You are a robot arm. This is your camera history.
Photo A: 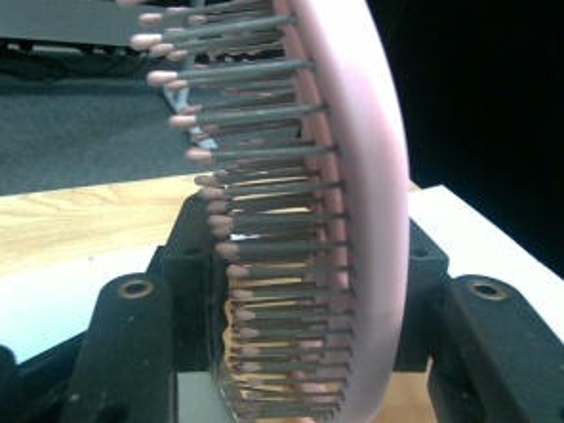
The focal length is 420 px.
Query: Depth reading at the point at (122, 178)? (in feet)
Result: 4.3
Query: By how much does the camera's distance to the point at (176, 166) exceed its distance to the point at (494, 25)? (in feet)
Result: 1.2
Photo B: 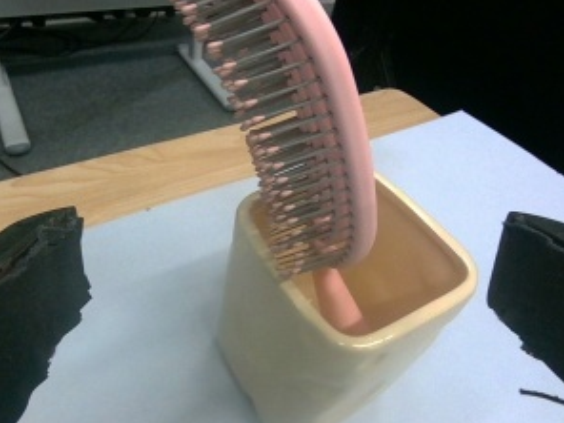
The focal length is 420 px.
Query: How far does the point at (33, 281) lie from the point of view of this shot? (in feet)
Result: 0.2
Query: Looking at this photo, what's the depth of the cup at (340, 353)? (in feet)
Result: 0.5
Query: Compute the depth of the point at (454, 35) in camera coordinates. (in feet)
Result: 3.9
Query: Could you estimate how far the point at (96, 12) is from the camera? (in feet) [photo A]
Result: 4.5
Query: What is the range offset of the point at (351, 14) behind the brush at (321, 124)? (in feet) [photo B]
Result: 4.1
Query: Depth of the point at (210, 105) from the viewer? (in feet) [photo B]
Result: 5.1
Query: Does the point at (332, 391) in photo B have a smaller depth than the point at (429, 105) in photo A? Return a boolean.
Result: true
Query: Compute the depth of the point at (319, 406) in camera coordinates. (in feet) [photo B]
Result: 0.6
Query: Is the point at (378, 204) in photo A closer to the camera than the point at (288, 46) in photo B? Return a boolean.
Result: true
